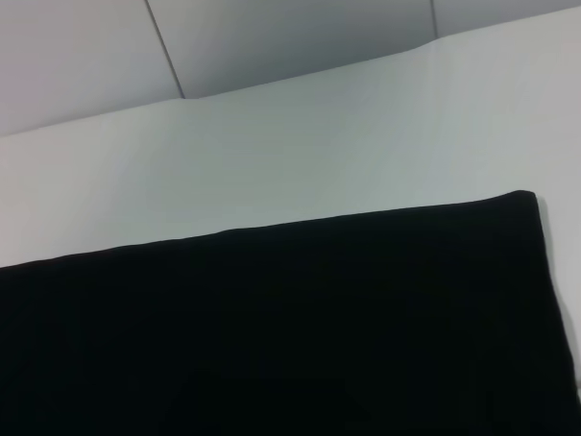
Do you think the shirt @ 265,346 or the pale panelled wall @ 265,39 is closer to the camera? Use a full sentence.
In this photo, of the shirt @ 265,346 and the pale panelled wall @ 265,39, the one closer to the camera is the shirt.

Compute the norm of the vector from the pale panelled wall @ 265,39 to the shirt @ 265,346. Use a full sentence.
The distance from the pale panelled wall @ 265,39 to the shirt @ 265,346 is 571 millimetres.

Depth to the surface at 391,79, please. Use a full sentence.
The range from the camera to the surface at 391,79 is 731 millimetres.

